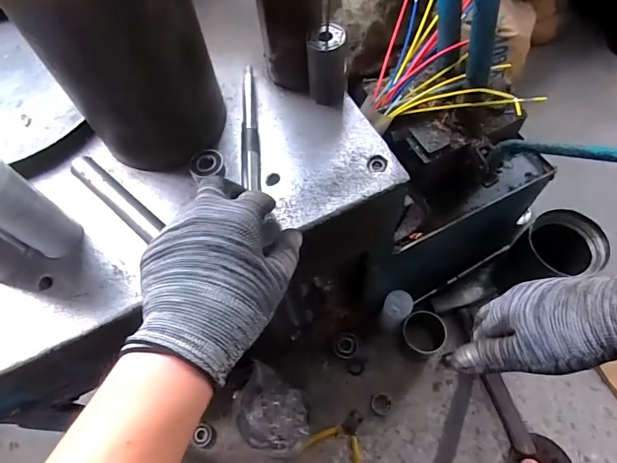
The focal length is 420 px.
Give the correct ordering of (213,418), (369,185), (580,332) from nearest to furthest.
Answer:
(580,332) < (369,185) < (213,418)

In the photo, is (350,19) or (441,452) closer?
(350,19)

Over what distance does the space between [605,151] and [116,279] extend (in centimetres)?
43.3

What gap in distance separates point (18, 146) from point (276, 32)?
0.288 m

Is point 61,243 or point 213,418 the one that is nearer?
point 61,243

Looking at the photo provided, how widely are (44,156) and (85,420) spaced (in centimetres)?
30.1

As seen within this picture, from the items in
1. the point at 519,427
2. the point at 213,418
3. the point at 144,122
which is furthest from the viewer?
the point at 213,418

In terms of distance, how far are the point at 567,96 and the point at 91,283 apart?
1209 millimetres

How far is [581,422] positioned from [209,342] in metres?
0.718

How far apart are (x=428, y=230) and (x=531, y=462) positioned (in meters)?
0.398

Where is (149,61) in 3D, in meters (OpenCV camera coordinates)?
(-0.124, -0.133, 0.328)

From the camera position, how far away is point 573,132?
110.8 cm

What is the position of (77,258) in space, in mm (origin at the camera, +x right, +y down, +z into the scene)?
(-215, 25, 392)

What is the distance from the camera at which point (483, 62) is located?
0.460 metres

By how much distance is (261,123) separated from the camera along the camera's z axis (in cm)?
45.5

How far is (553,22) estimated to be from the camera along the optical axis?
108.7 centimetres

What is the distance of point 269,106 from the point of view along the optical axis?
0.463 metres

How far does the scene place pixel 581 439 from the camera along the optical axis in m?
0.686

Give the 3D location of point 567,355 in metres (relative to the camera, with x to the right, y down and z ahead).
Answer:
(0.189, 0.090, 0.307)

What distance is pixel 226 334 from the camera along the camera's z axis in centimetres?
26.5

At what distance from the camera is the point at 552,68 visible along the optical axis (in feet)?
3.701

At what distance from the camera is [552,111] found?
113.9 cm

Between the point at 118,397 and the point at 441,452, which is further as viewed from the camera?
the point at 441,452
